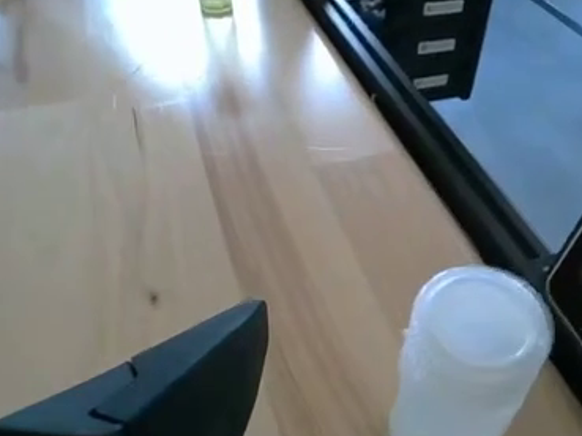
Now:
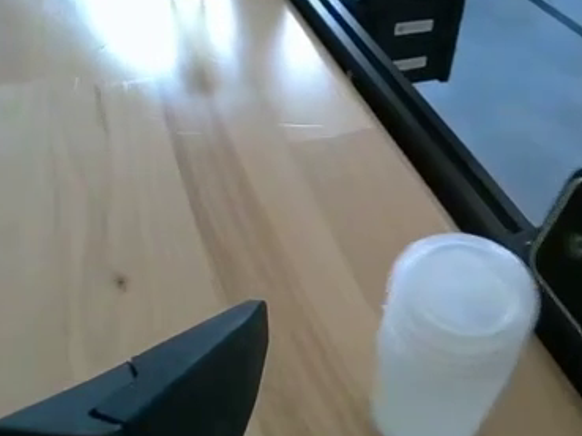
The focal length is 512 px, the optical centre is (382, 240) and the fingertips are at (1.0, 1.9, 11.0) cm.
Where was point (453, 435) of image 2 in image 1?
out of view
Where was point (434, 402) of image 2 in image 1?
[451, 426]
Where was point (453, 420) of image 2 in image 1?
out of view
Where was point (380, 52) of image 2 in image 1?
[402, 75]
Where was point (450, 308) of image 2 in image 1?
[469, 340]
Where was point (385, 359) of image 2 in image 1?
[405, 384]
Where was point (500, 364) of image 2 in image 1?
[515, 392]
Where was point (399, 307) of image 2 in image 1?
[421, 338]
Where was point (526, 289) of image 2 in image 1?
[541, 320]
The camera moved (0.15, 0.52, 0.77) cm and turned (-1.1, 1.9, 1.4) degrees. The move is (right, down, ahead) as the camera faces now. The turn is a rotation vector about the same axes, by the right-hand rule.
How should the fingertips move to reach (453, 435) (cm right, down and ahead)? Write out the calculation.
Same point in image 1: out of view, so can't triangulate
Depth: about 13.5 cm
Right of the camera = (x - centre x) * depth / focal length = (453 - 382) * 13.5 / 512 = 1.9 cm
Down from the camera = (y - centre y) * depth / focal length = (435 - 240) * 13.5 / 512 = 5.1 cm
Offset = (right, down, depth) - fingertips = (1.9, 5.1, 13.5) - (1.0, 1.9, 11.0) = (0.9, 3.2, 2.5) cm
Would closing now pinch that exact spot? no
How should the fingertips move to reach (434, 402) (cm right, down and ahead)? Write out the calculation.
Same point in image 1: (451, 426)
Lens distortion: small
With the camera's turn undone = (451, 426) rotated by (1.1, -1.9, -1.4) degrees = (438, 413)
Disparity in y = 413 - 402 = 11 px
Pixels from centre = 413 - 240 = 173 px
Depth = (focal length * move down - pixels from centre * move ahead) / disparity = (512 * 0.52 - 173 * 0.77) / 11 = (266.24 - 133.21) / 11 = 133.03 / 11 = 12.1 cm
Right of the camera = (x - centre x) * depth / focal length = (434 - 382) * 12.1 / 512 = 1.2 cm
Down from the camera = (y - centre y) * depth / focal length = (402 - 240) * 12.1 / 512 = 3.8 cm
Offset = (right, down, depth) - fingertips = (1.2, 3.8, 12.1) - (1.0, 1.9, 11.0) = (0.2, 1.9, 1.1) cm
Would closing now pinch that exact spot? no
